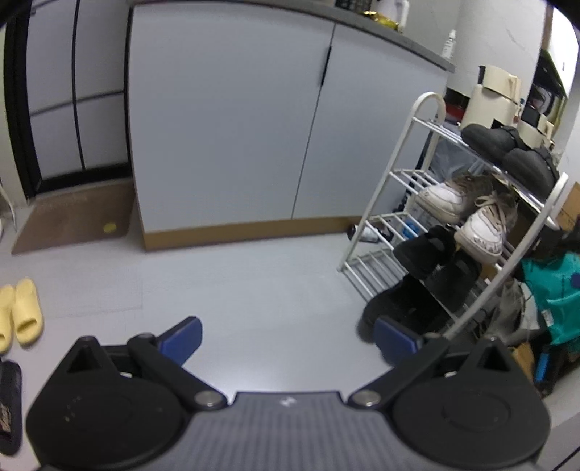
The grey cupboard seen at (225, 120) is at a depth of 59.8 cm.
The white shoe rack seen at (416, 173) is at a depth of 74.4 cm.
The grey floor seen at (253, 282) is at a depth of 80.1 cm.
